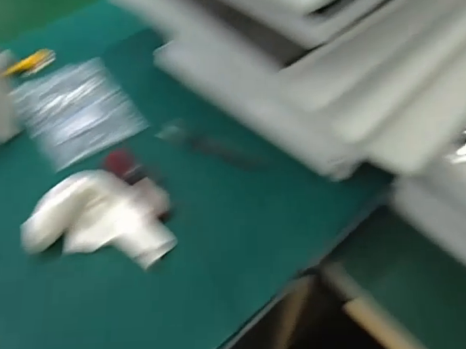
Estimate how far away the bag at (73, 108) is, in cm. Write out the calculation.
Edges: (28, 133), (121, 88)
True size ≈ 11.7 cm
Apparent size = √((121 − 28)² + (133 − 88)²) = 103 px
Focal length ≈ 460 px
Depth = focal length × true size / apparent size = 460 × 11.7 / 103 = 52.3 cm
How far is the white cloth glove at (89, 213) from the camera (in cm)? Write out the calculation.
Edges: (22, 223), (176, 243)
True size ≈ 14.4 cm
Apparent size = √((176 − 22)² + (243 − 223)²) = 155 px
Depth = focal length × true size / apparent size = 460 × 14.4 / 155 = 42.7 cm
